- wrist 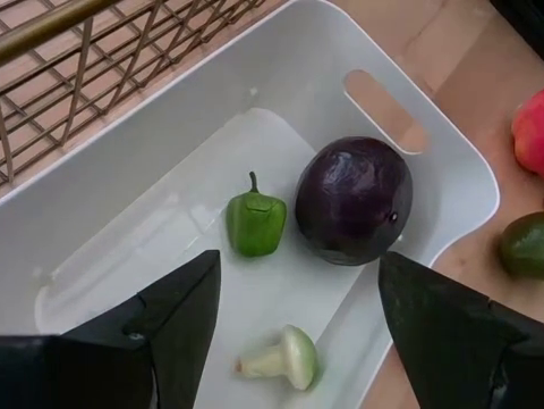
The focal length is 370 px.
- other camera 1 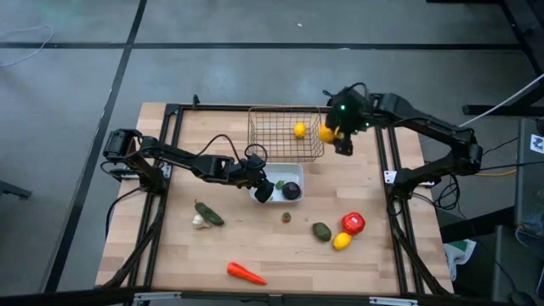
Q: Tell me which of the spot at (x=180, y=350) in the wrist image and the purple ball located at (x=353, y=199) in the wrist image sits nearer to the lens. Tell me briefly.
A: The spot at (x=180, y=350) in the wrist image, it seems.
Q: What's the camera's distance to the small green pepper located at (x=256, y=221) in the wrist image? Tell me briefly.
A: Estimated at 18.5 cm.
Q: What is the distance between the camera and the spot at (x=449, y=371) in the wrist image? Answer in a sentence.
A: It's 7.4 cm away.
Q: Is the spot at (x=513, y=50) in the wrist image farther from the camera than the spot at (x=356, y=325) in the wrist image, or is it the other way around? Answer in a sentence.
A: That would be the spot at (x=513, y=50) in the wrist image.
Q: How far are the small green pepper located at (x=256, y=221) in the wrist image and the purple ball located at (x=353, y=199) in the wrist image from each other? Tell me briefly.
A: Straight line: 4.9 cm.
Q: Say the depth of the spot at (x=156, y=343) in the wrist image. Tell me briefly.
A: Roughly 6.9 cm from the viewpoint.
